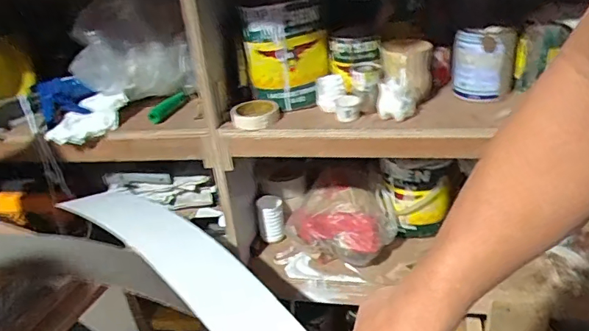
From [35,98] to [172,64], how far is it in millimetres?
329

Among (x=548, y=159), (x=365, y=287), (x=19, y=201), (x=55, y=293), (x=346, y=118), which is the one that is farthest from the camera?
(x=19, y=201)

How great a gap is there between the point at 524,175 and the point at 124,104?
33.36 inches

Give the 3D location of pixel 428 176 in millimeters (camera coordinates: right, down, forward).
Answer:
(284, 24, 1007)

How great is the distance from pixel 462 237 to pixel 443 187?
0.68 metres

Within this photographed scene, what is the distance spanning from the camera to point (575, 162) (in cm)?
33.9

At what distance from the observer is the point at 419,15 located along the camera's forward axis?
1.02 metres

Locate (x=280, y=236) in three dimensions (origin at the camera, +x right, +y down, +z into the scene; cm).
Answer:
(-3.3, 16.9, 113.1)

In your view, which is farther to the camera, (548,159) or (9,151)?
(9,151)

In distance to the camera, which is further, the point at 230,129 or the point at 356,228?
the point at 356,228

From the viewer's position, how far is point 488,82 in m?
0.87

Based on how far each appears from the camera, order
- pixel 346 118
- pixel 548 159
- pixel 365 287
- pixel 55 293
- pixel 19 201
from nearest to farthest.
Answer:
pixel 548 159 → pixel 55 293 → pixel 346 118 → pixel 365 287 → pixel 19 201

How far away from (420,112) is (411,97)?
32mm

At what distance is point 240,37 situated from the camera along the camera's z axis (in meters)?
0.90

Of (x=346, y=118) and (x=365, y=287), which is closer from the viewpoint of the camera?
(x=346, y=118)

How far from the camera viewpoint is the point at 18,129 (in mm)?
1016

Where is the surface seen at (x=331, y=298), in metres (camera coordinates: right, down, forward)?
(0.081, 0.292, 1.042)

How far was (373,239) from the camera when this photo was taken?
1014 millimetres

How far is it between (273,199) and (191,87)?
1.038 feet

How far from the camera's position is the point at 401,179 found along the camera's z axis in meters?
1.04

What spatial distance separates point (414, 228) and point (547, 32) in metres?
0.50

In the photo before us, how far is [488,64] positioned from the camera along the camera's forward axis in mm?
858

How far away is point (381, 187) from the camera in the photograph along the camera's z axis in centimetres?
107.3
